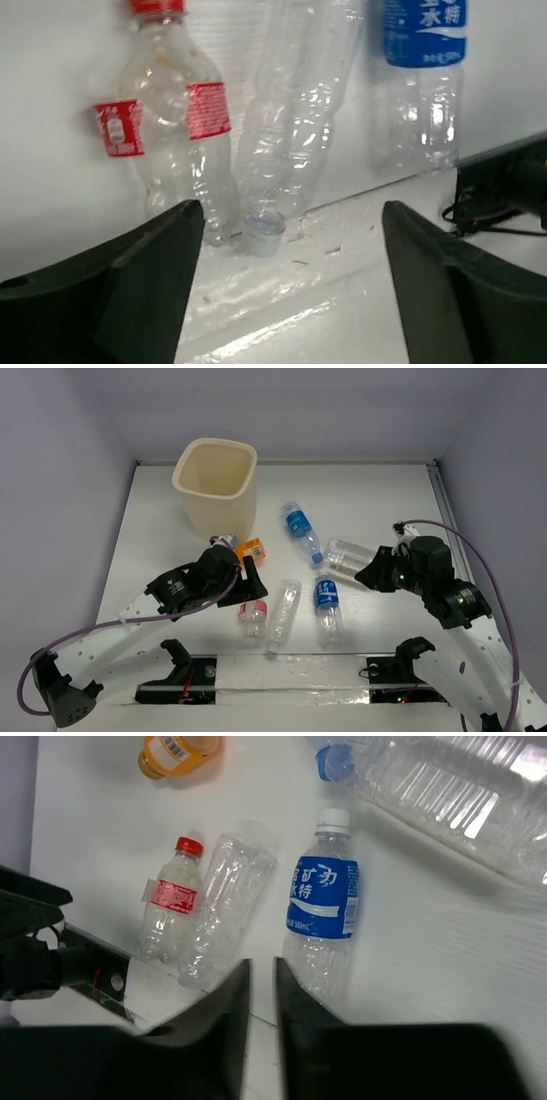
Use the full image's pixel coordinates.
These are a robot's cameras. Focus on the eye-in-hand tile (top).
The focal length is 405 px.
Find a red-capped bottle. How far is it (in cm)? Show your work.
Pixel: (166, 117)
Endpoints: (98, 124), (227, 106)
Apparent size = √((227 - 98)² + (124 - 106)²) = 130 px
Real size ≈ 7.2 cm
Depth = focal length · real size / apparent size = 405 · 7.2 / 130 = 22.4 cm
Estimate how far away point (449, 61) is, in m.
0.30
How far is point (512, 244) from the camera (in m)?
0.59
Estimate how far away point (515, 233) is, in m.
0.58
